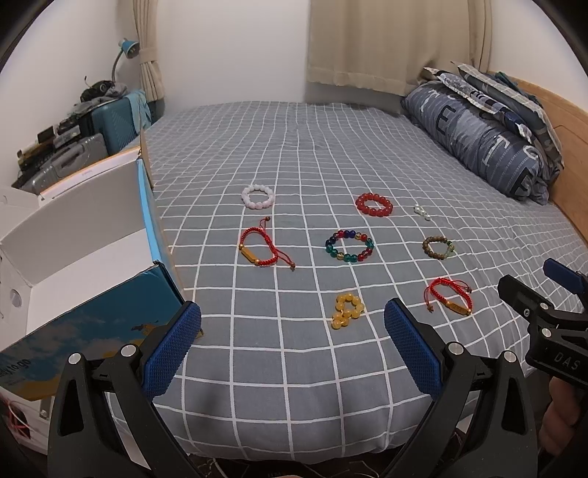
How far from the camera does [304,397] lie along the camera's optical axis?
169mm

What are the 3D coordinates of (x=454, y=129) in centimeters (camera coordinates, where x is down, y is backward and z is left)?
(-48.9, -70.5, -70.2)

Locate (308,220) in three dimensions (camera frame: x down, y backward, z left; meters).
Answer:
(-0.035, -0.359, -0.025)

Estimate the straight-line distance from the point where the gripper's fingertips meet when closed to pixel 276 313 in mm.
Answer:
113

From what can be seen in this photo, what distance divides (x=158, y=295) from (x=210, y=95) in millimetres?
1283

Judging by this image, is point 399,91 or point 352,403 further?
point 399,91

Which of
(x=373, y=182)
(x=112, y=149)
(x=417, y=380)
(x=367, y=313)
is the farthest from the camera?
(x=112, y=149)

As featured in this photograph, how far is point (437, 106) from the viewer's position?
0.775 metres

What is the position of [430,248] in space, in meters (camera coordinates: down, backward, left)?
(0.011, -0.318, -0.224)

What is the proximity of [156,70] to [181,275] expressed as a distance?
4.178 ft

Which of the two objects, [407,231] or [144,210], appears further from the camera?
[407,231]

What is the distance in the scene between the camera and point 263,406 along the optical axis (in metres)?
0.161

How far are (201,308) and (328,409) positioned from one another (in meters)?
0.169

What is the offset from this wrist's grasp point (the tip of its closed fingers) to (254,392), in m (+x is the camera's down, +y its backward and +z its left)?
(0.102, -0.039, 0.034)

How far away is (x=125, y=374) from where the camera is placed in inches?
1.93

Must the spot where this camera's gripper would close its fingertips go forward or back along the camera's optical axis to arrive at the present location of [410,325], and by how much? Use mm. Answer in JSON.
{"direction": "back", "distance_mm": 49}

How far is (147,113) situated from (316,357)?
1337 mm

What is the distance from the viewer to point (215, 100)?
1046mm

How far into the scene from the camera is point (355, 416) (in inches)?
5.97

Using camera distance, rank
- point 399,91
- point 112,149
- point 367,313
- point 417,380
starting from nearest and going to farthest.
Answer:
point 417,380, point 367,313, point 112,149, point 399,91

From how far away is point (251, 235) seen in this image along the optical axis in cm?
32.6

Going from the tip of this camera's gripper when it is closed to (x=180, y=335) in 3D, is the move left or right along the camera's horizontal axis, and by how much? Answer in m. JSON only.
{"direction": "left", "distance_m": 0.048}

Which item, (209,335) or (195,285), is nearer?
(209,335)

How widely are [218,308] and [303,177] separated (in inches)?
14.09

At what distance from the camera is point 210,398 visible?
6.32 inches

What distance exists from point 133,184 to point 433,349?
378 millimetres

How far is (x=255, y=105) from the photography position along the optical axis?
1.020m
